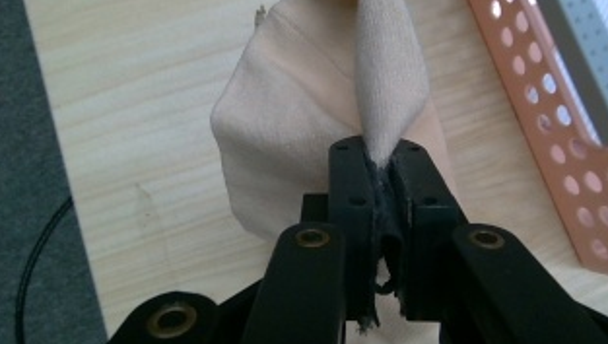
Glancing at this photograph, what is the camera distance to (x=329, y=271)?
2.55 inches

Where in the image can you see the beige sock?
(315, 113)

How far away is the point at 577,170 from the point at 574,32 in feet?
0.229

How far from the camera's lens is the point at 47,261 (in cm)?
81.7

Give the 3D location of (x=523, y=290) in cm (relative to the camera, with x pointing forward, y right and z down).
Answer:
(5.9, 3.2, 1.7)

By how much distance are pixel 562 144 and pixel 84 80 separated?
0.228 metres

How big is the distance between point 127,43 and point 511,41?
0.190 m

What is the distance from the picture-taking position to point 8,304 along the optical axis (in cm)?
80.8

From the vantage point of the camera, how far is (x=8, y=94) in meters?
0.857

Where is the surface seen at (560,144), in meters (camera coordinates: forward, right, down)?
(0.179, 0.115, -0.012)

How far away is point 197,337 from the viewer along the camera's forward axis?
0.057 meters

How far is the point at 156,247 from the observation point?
203 millimetres

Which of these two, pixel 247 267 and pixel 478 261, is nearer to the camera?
pixel 478 261

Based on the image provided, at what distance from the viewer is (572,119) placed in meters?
0.161

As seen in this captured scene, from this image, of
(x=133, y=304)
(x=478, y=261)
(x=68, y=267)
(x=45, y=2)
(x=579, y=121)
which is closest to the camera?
(x=478, y=261)

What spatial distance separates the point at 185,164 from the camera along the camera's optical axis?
0.682 ft

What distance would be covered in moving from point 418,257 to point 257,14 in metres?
0.176

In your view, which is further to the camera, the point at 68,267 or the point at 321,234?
the point at 68,267
